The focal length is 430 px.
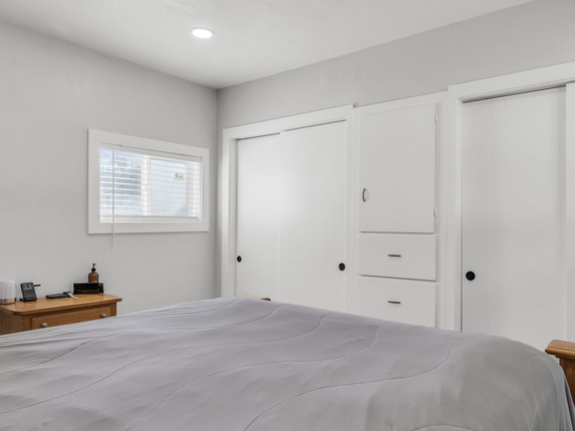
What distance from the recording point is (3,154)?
3.13 meters

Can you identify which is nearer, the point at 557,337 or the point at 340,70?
the point at 557,337

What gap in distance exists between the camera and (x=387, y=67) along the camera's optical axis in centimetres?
337

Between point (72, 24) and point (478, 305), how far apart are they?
345cm

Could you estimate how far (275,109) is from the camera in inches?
162

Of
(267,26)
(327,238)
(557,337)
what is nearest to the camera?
(557,337)

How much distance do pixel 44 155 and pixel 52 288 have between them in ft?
3.24

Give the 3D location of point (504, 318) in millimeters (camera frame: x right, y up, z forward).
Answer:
(1461, -689, 2801)

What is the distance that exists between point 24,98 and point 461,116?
10.2 feet

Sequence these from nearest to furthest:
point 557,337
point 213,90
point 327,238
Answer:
1. point 557,337
2. point 327,238
3. point 213,90

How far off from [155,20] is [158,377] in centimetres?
272

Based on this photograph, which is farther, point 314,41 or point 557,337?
point 314,41

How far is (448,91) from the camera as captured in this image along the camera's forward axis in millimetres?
3039

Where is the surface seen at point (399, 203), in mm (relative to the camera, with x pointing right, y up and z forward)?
(872, 87, 3266)

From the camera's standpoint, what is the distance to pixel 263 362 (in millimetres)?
1174

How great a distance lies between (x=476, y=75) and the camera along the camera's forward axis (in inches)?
115

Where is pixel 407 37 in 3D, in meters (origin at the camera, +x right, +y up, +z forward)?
(0.93, 1.35, 3.26)

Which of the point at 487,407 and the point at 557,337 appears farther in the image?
the point at 557,337

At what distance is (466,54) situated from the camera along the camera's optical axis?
9.70ft

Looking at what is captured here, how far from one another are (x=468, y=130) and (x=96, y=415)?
287cm

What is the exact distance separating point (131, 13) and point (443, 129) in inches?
89.5

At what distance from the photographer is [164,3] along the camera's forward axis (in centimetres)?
283

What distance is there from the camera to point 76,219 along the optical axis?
351 centimetres
